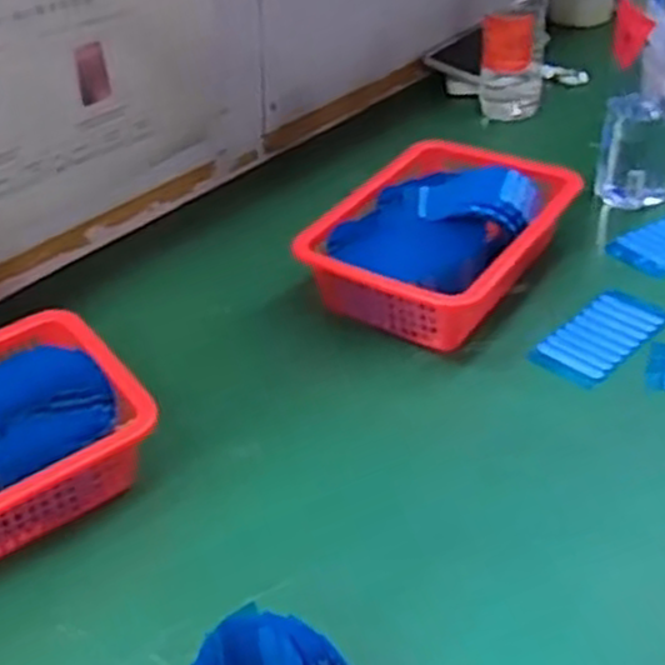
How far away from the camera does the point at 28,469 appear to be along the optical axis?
1.771 ft

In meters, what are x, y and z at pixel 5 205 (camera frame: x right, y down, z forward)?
(-0.266, -0.104, 0.711)

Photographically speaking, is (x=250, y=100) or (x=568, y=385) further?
(x=250, y=100)

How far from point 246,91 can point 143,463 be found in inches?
17.42

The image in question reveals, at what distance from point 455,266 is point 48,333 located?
11.87 inches

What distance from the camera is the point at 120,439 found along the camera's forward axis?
552 mm

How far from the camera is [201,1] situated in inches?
30.40

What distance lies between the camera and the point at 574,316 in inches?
28.57

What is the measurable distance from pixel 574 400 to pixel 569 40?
75.7 centimetres

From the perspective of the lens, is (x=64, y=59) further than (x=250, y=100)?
No

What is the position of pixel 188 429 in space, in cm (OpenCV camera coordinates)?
(-9.9, 6.5, 61.9)

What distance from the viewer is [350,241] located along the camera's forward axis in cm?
70.7

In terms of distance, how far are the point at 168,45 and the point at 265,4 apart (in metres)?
0.14

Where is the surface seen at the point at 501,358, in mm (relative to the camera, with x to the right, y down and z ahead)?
(125, 17, 690)

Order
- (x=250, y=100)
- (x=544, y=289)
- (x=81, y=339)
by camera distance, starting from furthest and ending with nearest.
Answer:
(x=250, y=100) > (x=544, y=289) > (x=81, y=339)

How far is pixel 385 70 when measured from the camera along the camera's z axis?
1000 millimetres

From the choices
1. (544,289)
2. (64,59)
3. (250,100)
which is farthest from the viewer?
(250,100)

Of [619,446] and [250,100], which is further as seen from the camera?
[250,100]

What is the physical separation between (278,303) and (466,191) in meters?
0.18

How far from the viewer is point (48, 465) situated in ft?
1.78

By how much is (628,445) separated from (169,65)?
484 millimetres

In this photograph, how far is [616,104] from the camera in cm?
85.9

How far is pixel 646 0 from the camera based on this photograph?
2.520 feet
